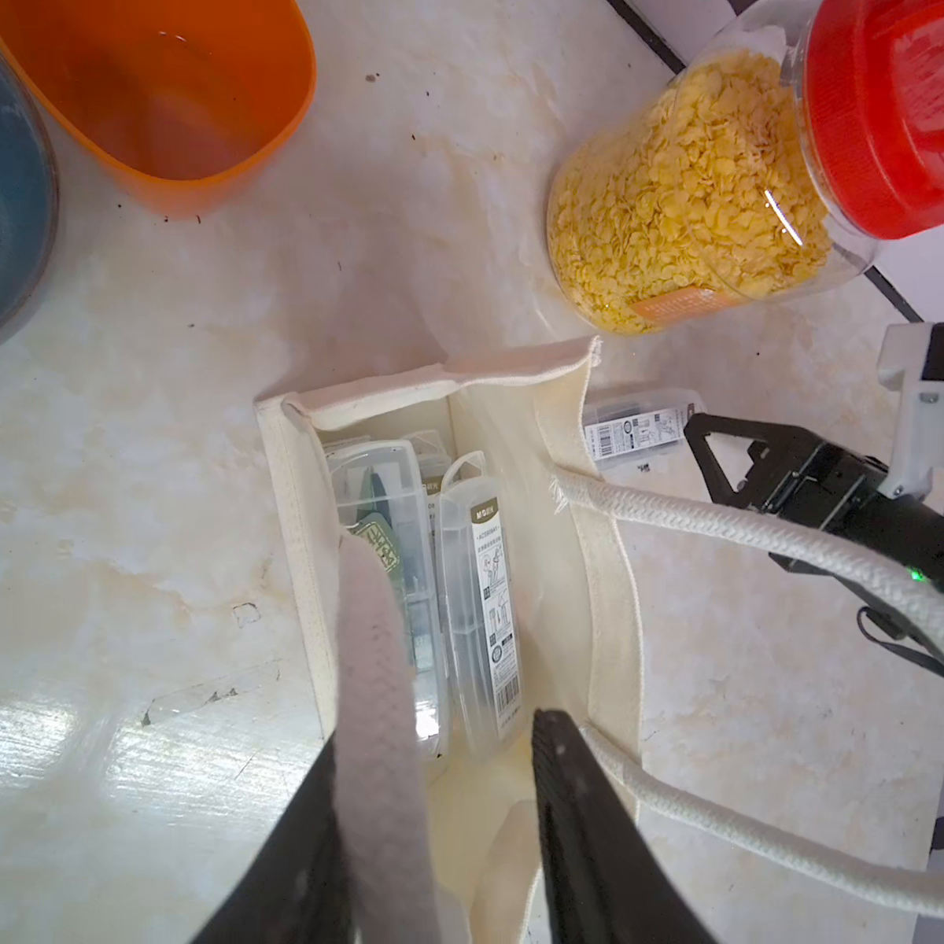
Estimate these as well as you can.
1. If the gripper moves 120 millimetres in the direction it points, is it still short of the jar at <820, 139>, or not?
Yes
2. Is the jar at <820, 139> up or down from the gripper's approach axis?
Up
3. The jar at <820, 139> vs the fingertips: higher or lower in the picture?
Higher
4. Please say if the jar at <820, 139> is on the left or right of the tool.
Right
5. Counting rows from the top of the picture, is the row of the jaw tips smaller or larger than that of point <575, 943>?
Smaller
